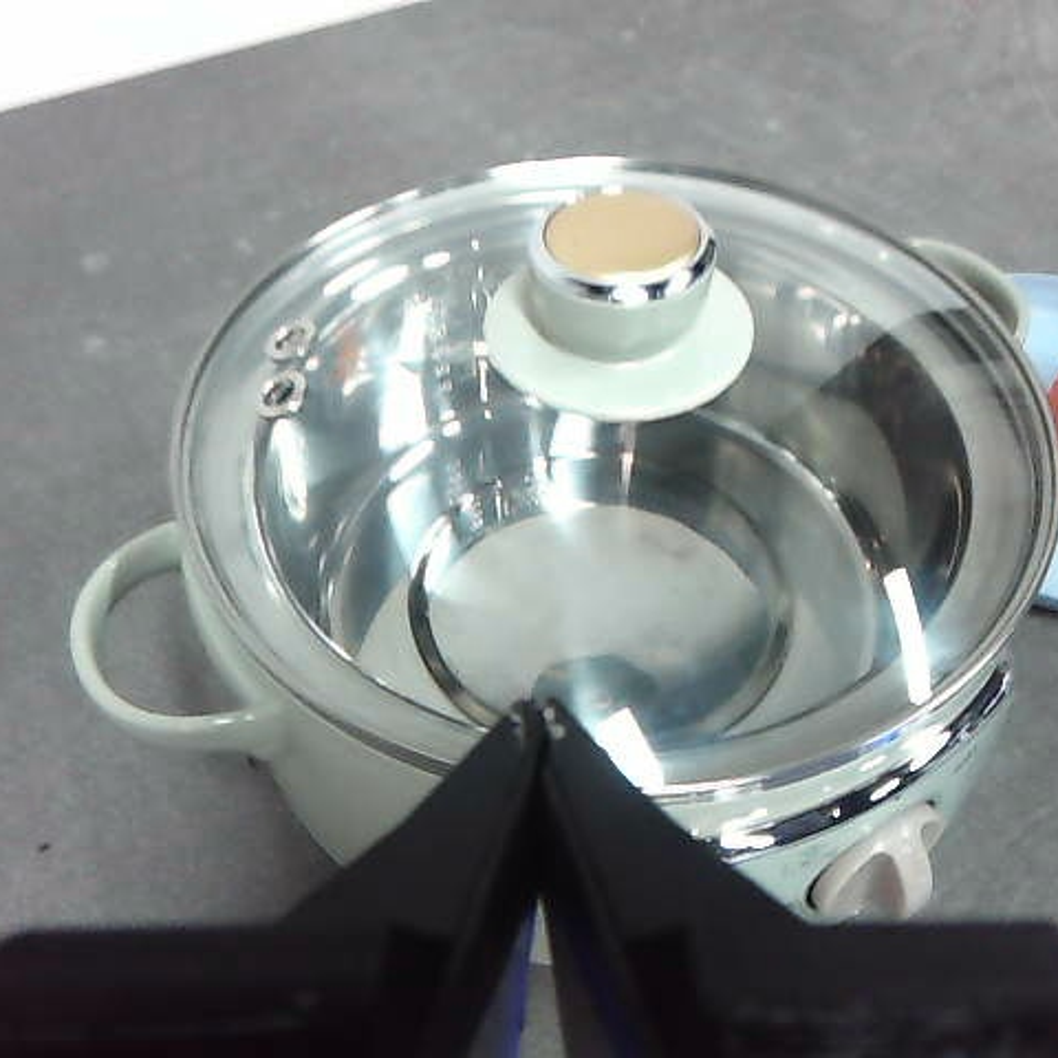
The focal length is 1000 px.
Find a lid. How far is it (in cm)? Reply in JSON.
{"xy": [787, 633], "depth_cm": 30.5}
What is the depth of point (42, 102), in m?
0.676
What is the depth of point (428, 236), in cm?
35.2
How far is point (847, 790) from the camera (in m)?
0.214
